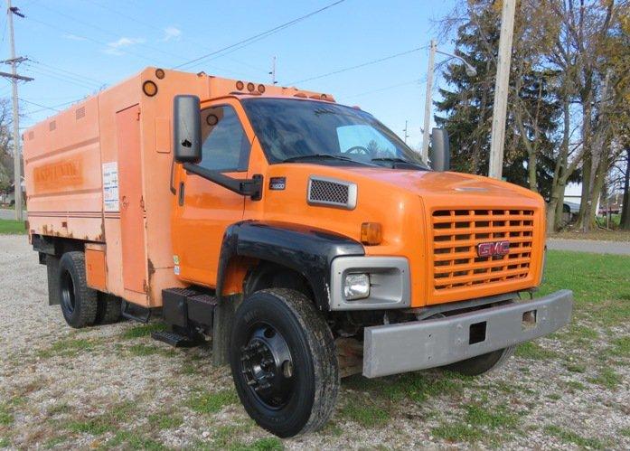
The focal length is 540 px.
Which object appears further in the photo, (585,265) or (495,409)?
(585,265)

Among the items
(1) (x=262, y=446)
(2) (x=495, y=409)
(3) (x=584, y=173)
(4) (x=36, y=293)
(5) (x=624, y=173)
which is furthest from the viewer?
(5) (x=624, y=173)

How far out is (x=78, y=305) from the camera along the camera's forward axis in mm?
6359

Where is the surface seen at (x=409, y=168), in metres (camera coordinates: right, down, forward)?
(0.74, -0.45, 4.23)

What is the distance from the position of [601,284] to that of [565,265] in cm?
265

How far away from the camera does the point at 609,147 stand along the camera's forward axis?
25.9 meters

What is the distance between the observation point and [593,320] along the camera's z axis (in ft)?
22.0

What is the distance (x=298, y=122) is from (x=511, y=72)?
70.7 ft

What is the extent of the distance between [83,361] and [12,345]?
1212 millimetres

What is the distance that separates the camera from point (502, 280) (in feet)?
11.9

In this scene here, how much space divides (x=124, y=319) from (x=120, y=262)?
1.88 m

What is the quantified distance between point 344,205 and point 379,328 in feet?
2.64

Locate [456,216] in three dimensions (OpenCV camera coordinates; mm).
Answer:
(854, -54, 3252)

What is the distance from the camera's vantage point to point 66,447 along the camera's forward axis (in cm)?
352

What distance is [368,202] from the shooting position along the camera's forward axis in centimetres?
325

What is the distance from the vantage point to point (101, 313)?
6.52m

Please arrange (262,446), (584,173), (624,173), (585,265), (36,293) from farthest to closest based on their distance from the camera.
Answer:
(624,173) → (584,173) → (585,265) → (36,293) → (262,446)

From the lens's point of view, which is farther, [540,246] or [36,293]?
[36,293]

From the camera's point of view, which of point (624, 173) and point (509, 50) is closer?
point (509, 50)

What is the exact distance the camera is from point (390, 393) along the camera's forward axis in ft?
14.2

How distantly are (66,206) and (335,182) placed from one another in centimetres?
436

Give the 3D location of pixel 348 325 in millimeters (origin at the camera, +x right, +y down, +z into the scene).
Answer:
(224, 672, 3621)

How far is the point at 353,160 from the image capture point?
404 centimetres
